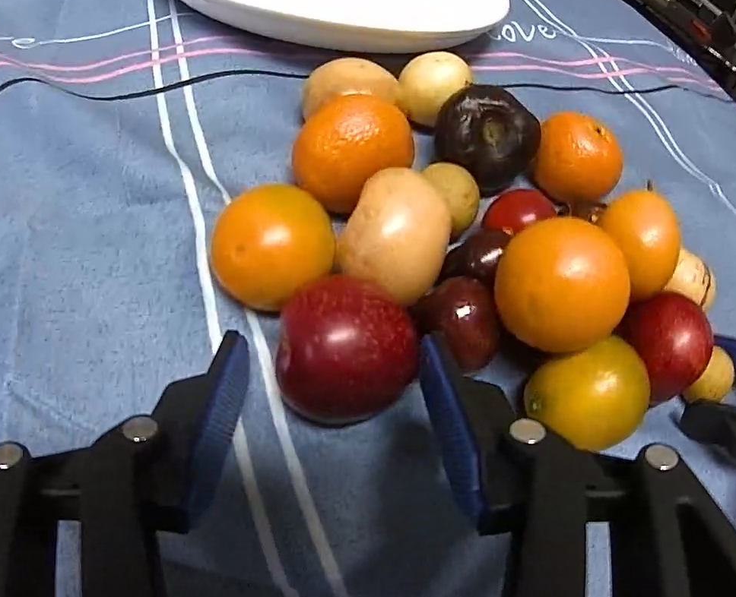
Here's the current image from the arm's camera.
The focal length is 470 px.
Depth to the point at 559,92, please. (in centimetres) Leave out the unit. 26.2
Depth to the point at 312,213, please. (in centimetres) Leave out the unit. 13.5
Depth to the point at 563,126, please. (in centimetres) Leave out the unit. 18.8
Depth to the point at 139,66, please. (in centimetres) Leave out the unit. 19.1
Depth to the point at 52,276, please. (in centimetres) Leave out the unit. 13.0
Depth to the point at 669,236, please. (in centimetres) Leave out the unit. 13.6
